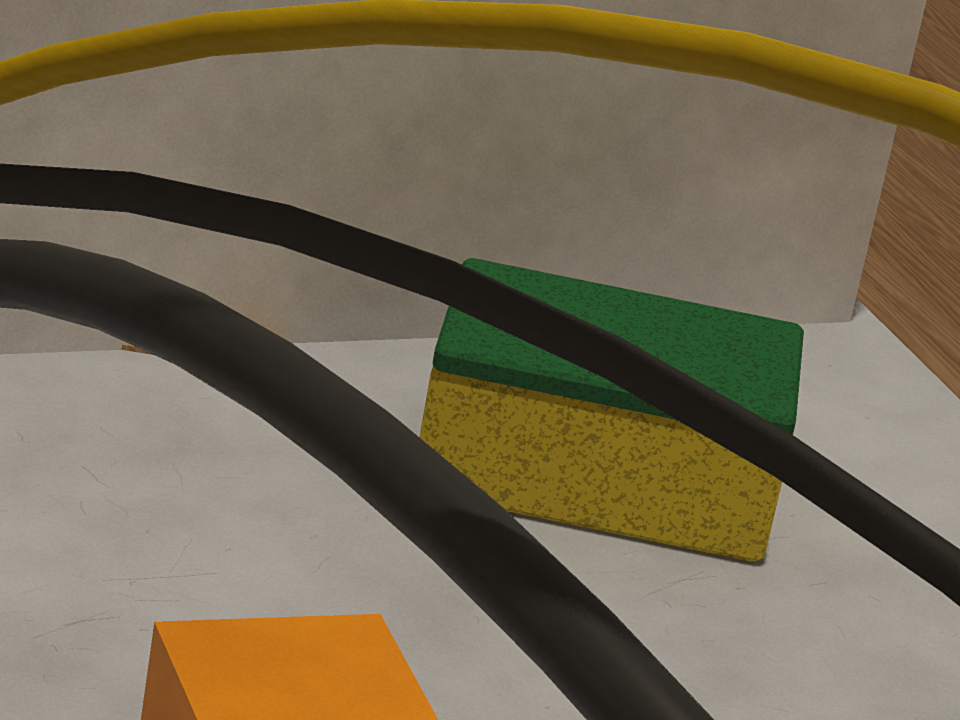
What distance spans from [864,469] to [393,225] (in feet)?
0.458

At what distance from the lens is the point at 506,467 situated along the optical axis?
811mm

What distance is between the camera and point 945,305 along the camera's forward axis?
287.6cm

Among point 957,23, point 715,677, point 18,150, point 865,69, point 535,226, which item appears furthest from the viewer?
point 957,23

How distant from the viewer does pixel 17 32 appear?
80.7cm

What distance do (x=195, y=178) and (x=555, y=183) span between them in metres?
0.102

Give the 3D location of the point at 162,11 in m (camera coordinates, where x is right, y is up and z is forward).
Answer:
(-0.079, 0.086, 0.820)

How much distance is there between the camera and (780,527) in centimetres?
83.4

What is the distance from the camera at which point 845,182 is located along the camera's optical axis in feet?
3.040

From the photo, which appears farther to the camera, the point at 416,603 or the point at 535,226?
the point at 535,226

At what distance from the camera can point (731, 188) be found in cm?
91.2

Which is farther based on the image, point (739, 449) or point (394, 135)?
point (394, 135)

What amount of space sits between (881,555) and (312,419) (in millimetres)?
357

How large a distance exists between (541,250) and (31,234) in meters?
0.144

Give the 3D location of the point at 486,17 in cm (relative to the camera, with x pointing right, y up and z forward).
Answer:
(0.1, 4.6, 44.3)

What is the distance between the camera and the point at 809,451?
0.432 m

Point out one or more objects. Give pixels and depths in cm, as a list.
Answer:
- sponge (603, 433): 80.3 cm

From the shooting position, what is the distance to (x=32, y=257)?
57.3 centimetres
